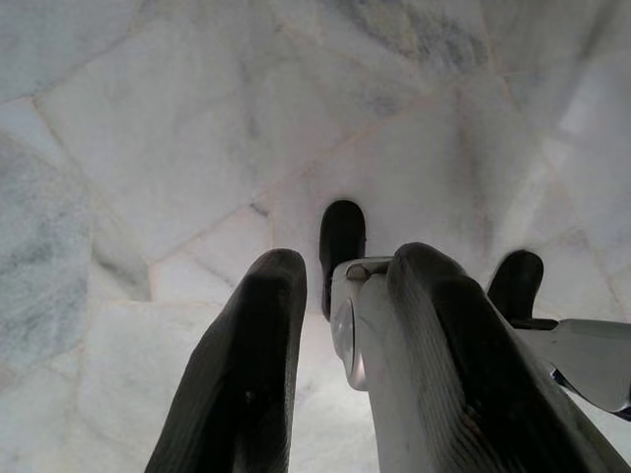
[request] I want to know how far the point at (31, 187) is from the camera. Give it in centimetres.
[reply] Roughly 64.8cm.
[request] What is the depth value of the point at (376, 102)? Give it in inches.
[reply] Roughly 25.4in.
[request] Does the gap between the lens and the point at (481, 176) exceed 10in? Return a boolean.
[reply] True
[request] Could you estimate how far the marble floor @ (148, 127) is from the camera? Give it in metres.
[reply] Roughly 0.640m.
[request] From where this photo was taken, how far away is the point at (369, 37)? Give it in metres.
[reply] Roughly 0.634m.
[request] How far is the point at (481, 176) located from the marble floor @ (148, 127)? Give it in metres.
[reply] Roughly 0.543m.
